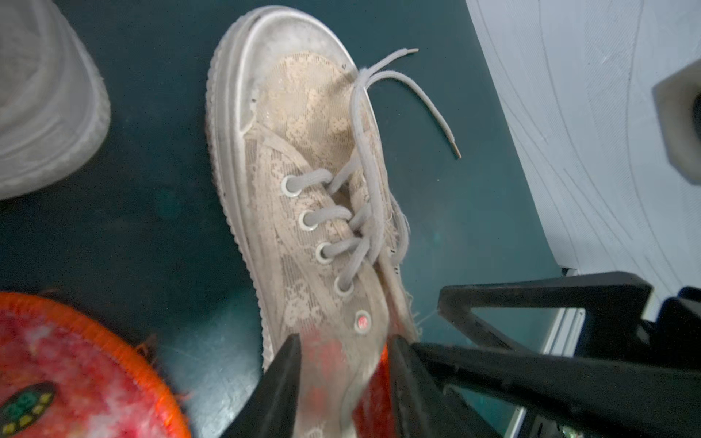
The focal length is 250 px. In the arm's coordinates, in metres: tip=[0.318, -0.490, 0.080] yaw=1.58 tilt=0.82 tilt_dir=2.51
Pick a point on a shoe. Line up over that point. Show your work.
Shoe: at (325, 304)
Spot straight below the gripper: (348, 354)
Gap right in the picture ≈ -0.011 m
Gap up in the picture ≈ 0.018 m
Picture right, in the arm's axes = (cos(yaw), sin(yaw)) = (cos(1.58), sin(1.58)) = (-0.009, 1.000)
Picture up, in the arm's axes = (-sin(yaw), cos(yaw)) = (-1.000, -0.009)
Move = gap right * picture right + gap up * picture up = -0.011 * (-0.009, 1.000) + 0.018 * (-1.000, -0.009) = (-0.018, -0.011) m
Goal = tip + move = (0.318, -0.490) + (-0.018, -0.011) = (0.300, -0.501) m
Distance to move = sqrt((-0.018)^2 + (-0.011)^2) = 0.021 m
Lined up before moving (within 0.02 m)? 0.021 >= 0.02, so no
